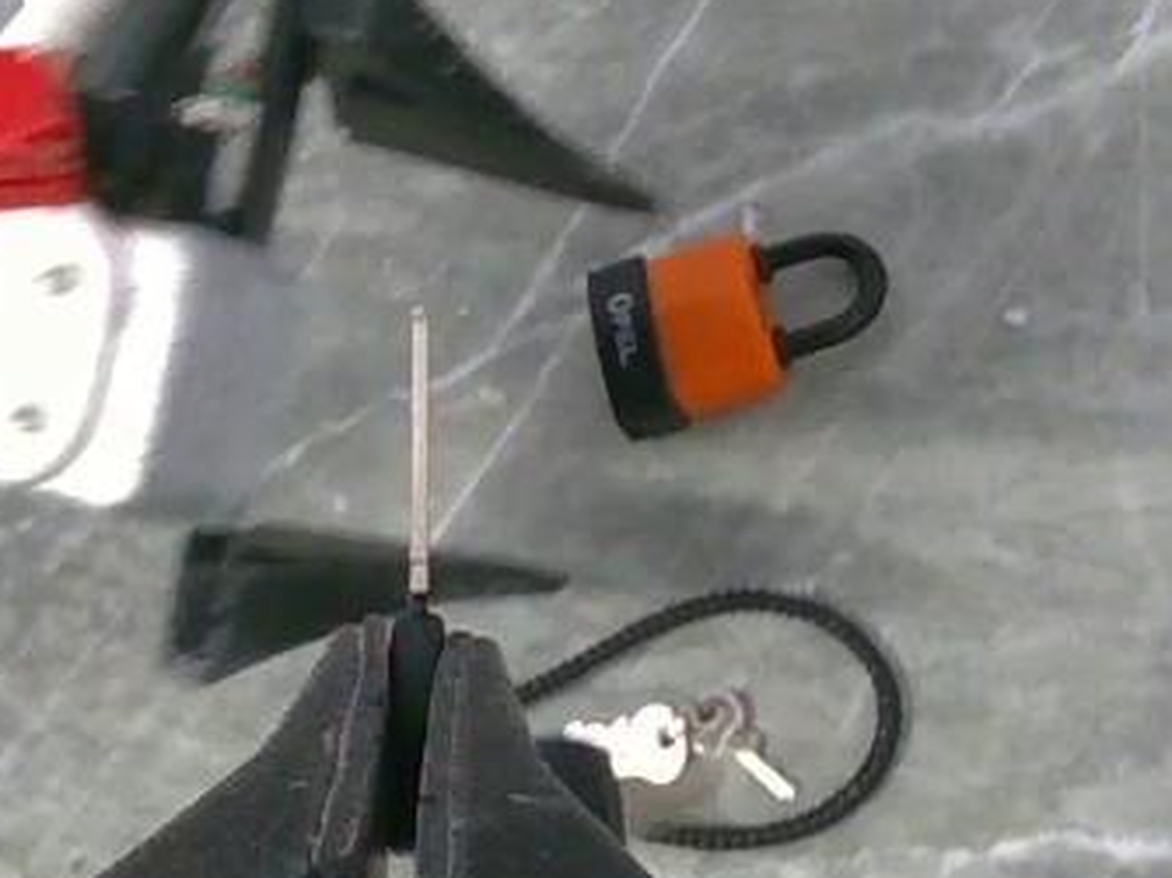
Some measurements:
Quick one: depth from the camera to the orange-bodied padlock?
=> 37.6 centimeters
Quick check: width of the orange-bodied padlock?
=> 4.3 centimeters
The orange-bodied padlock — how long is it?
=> 7.3 centimeters
